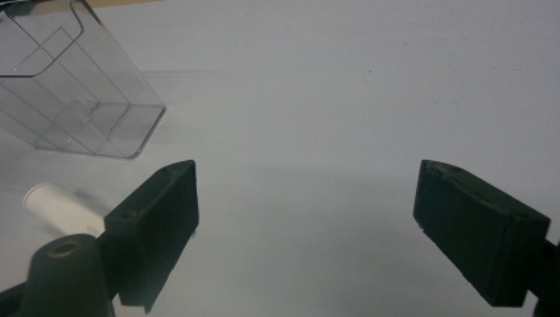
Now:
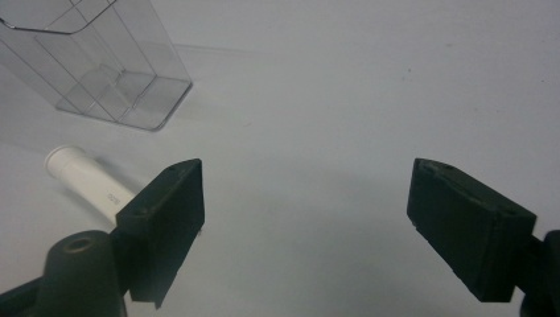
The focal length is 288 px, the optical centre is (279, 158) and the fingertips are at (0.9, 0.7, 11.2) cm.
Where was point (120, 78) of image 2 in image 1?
[94, 111]
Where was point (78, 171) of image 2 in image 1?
[57, 206]
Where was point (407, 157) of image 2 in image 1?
[390, 156]
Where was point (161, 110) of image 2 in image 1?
[137, 137]
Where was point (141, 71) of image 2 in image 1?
[115, 102]
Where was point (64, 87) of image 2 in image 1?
[38, 127]
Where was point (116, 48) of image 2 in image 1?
[85, 83]
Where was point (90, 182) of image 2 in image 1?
[69, 216]
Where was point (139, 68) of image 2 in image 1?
[112, 98]
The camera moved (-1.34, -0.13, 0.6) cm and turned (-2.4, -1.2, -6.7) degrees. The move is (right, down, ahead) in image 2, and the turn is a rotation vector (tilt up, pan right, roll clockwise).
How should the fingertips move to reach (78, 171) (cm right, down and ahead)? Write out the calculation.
In image 1: (57, 206)
Lens distortion: small
Without the rotation = (57, 206) rotated by (2.4, 1.2, 6.7) degrees = (64, 168)
Shift in x = 64 - 78 = -14 px
Pixels from centre = 64 - 279 = -215 px
Depth = (focal length × move right - pixels from centre × move ahead) / shift = (288 × (-1.34) - (-215) × 0.6) / (-14) = (-385.92 - (-129)) / (-14) = -256.92 / (-14) = 18.4 cm
Right of the camera ≈ -13.0 cm
Down from the camera ≈ 0.8 cm
Offset = (right, down, depth) - fingertips = (-13.0, 0.8, 18.4) - (0.9, 0.7, 11.2) = (-13.9, 0.1, 7.2) cm
Between the fingers? no
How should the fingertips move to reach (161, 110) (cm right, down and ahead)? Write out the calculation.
In image 1: (137, 137)
Lens distortion: small
Without the rotation = (137, 137) rotated by (2.4, 1.2, 6.7) degrees = (148, 109)
Shift in x = 148 - 161 = -13 px
Pixels from centre = 148 - 279 = -131 px
Depth = (focal length × move right - pixels from centre × move ahead) / shift = (288 × (-1.34) - (-131) × 0.6) / (-13) = (-385.92 - (-78.6)) / (-13) = -307.32 / (-13) = 23.6 cm
Right of the camera = (x - centre x) × depth / focal length = (161 - 279) × 23.6 / 288 = -9.7 cm
Down from the camera = (y - centre y) × depth / focal length = (110 - 158) × 23.6 / 288 = -3.9 cm
Offset = (right, down, depth) - fingertips = (-9.7, -3.9, 23.6) - (0.9, 0.7, 11.2) = (-10.6, -4.6, 12.4) cm
Between the fingers? no
